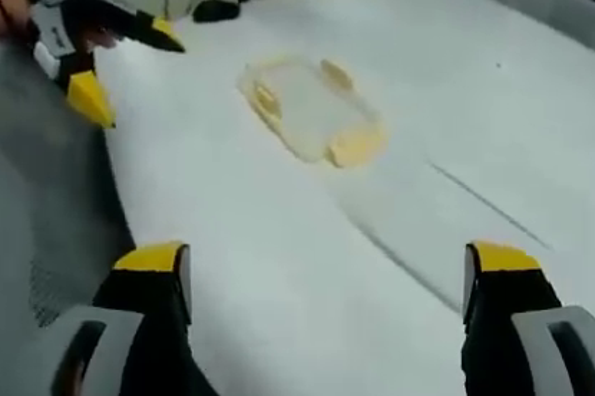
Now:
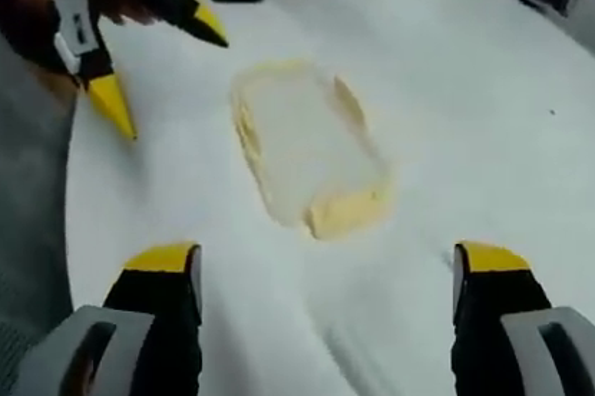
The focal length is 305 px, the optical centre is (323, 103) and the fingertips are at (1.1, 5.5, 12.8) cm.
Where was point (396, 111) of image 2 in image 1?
[374, 78]
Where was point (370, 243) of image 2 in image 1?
[379, 165]
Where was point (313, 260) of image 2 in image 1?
[338, 182]
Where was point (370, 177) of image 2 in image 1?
[366, 124]
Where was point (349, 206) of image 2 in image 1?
[358, 145]
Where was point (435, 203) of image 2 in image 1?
[421, 135]
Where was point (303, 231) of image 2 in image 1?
[326, 165]
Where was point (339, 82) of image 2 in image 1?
[326, 63]
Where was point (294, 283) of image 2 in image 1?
[331, 200]
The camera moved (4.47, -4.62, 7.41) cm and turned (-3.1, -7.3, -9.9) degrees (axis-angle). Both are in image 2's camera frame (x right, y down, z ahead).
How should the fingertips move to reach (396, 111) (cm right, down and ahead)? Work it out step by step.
Match in image 1: (374, 78)
Lens distortion: small
With the camera's turn undone = (374, 78) rotated by (3.1, 7.3, 9.9) degrees = (420, 73)
Parallax in y = 73 - 111 = -38 px
Pixels from centre = 73 - 103 = -30 px
Depth = (focal length * move down - pixels from centre * move ahead) / parallax = (305 * (-4.62) - (-30) * 7.41) / (-38) = (-1409.1 - (-222.3)) / (-38) = -1186.8 / (-38) = 31.2 cm
Right of the camera: about 7.7 cm
Down from the camera: about 0.8 cm
From the fingertips = (right, down, depth) - fingertips = (7.7, 0.8, 31.2) - (1.1, 5.5, 12.8) = (6.6, -4.7, 18.4) cm
Between the fingers? no
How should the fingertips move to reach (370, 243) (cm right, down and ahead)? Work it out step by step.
Match in image 1: (379, 165)
Lens distortion: too large to triangulate
Estimated depth: about 20.2 cm
Right of the camera: about 3.4 cm
Down from the camera: about 10.1 cm
From the fingertips = (right, down, depth) - fingertips = (3.4, 10.1, 20.2) - (1.1, 5.5, 12.8) = (2.3, 4.6, 7.4) cm
Between the fingers? no
